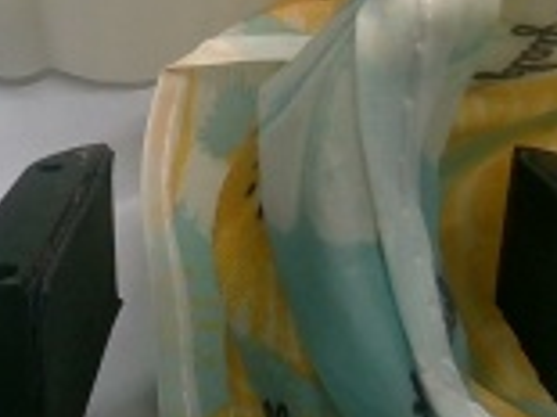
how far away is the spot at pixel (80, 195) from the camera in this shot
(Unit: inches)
3.3 inches
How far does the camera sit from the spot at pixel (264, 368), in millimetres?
72 millimetres
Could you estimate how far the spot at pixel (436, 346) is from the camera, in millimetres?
69 millimetres
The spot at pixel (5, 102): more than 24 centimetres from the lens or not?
no
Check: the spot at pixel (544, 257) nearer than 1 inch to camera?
no
